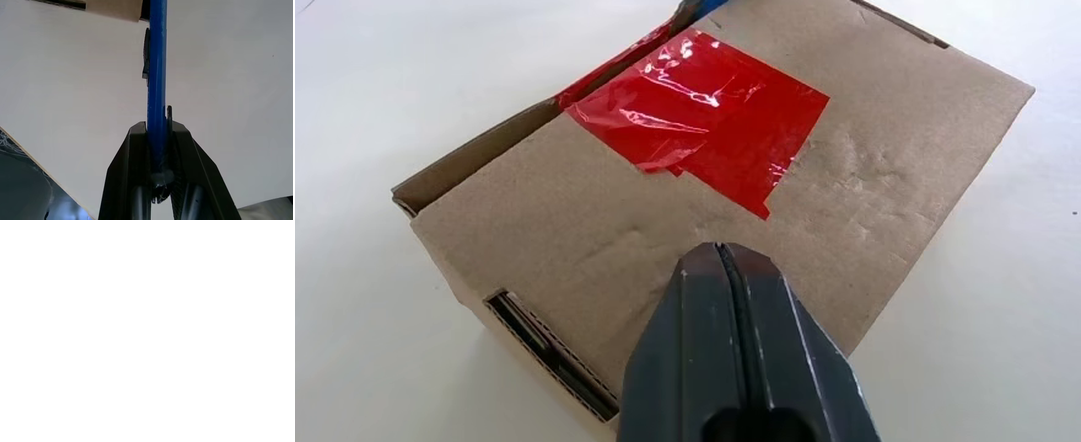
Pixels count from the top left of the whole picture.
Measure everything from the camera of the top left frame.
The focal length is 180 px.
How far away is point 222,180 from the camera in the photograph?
63 mm

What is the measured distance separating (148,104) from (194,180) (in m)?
0.035

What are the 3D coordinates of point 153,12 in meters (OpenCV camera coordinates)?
(0.004, -0.045, 0.082)

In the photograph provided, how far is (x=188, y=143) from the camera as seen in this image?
0.235 ft

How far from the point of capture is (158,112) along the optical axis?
0.075 m

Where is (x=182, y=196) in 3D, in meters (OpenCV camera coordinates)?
(0.013, 0.030, 0.061)

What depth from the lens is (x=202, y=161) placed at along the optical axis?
0.220 ft

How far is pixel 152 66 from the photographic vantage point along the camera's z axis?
7.8cm

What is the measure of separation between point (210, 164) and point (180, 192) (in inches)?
0.59

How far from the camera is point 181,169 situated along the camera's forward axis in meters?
0.062

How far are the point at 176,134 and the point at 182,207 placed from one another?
0.089 ft

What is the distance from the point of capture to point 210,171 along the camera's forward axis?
6.4 cm

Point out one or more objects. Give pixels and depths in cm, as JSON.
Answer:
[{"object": "cutter", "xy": [156, 86], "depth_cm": 7.7}]

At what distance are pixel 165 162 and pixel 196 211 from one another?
0.065 ft

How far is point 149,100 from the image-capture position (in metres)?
0.078
